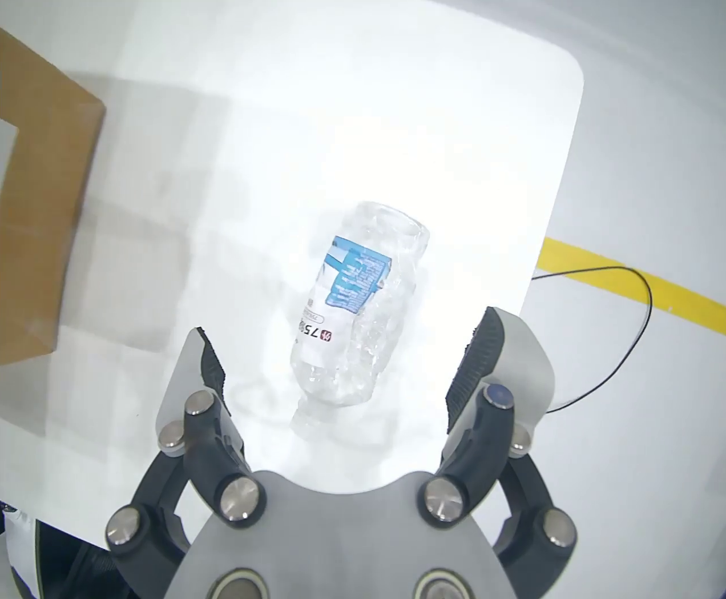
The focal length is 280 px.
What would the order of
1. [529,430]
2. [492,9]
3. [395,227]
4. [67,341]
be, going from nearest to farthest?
[529,430]
[395,227]
[67,341]
[492,9]

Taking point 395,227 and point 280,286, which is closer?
point 395,227

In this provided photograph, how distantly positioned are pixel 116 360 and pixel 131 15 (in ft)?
1.019

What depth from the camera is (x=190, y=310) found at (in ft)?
0.774

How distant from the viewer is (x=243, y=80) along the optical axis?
0.713ft

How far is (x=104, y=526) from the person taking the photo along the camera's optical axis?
25.6 cm

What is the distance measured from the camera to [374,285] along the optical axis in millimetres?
185

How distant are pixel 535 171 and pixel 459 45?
4.95 inches

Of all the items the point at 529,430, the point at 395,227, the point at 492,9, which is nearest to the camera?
the point at 529,430

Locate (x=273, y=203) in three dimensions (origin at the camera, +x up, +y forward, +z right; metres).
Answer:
(0.080, 0.229, -0.076)

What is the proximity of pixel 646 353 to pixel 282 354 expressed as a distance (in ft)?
3.835

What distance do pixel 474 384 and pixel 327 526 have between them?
2.11 inches

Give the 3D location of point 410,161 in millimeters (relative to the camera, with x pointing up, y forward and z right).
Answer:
(114, 227, 40)

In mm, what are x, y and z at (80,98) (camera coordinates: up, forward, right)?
(158, 189, -223)

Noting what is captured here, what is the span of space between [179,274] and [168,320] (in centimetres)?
4.2

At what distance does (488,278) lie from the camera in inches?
9.39

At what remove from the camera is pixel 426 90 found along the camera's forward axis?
22.2 centimetres

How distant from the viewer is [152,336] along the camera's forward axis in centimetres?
23.7

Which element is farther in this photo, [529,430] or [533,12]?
[533,12]

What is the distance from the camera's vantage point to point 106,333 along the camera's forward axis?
23.5 cm

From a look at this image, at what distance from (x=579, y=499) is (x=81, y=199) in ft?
4.429

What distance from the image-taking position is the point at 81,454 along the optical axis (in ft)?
0.806
